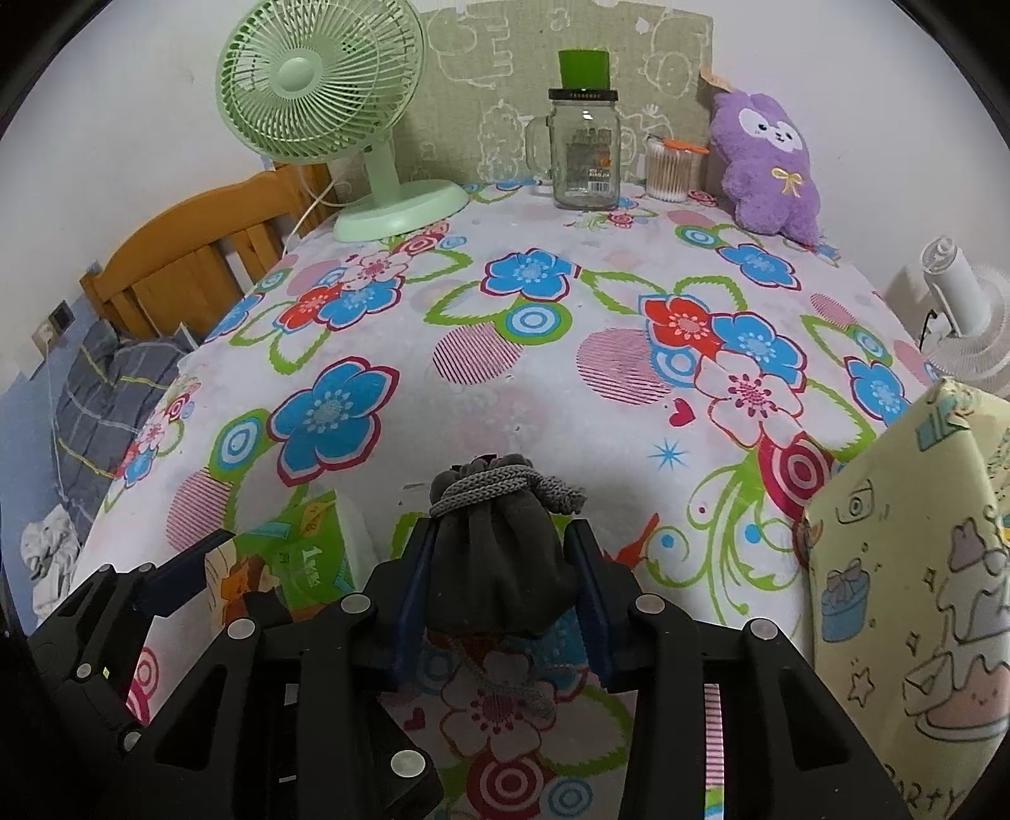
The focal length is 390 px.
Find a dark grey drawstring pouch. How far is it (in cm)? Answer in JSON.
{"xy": [503, 576], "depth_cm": 9.7}
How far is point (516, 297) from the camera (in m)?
0.262
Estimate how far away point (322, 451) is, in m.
0.194
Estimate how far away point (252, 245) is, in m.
0.537
